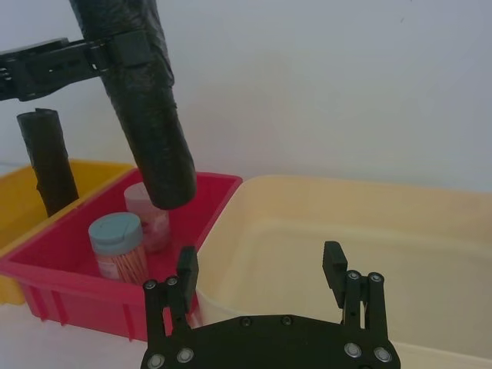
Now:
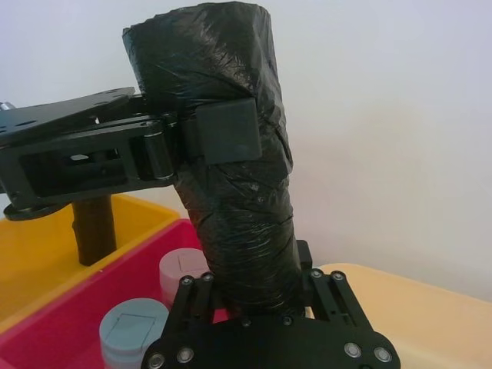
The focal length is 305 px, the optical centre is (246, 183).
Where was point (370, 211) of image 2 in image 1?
[287, 139]
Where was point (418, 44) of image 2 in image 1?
[300, 0]
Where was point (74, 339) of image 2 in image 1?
[65, 260]
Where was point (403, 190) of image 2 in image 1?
[308, 117]
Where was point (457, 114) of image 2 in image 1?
[334, 53]
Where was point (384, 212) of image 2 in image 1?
[297, 138]
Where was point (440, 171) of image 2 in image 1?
[330, 98]
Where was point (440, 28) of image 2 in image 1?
out of view
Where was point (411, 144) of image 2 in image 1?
[307, 80]
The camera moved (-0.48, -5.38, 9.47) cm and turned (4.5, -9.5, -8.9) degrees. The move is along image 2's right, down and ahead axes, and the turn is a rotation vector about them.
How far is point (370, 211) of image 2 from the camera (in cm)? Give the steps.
Match in image 1: (287, 139)
Lens distortion: small
With the camera's turn undone = (287, 139) rotated by (-4.5, 9.5, 8.9) degrees = (344, 173)
Shift in y = 173 - 211 = -38 px
Pixels from centre = 173 - 183 = -10 px
Depth = (focal length × move down - pixels from centre × move ahead) / shift = (305 × (-5.38) - (-10) × 9.47) / (-38) = (-1640.9 - (-94.7)) / (-38) = -1546.2 / (-38) = 40.7 cm
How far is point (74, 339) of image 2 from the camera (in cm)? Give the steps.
Match in image 1: (65, 260)
Lens distortion: small
With the camera's turn undone = (65, 260) rotated by (-4.5, 9.5, 8.9) degrees = (114, 255)
Shift in y = 255 - 339 = -84 px
Pixels from centre = 255 - 183 = 72 px
Depth = (focal length × move down - pixels from centre × move ahead) / shift = (305 × (-5.38) - 72 × 9.47) / (-84) = (-1640.9 - 681.84) / (-84) = -2322.74 / (-84) = 27.7 cm
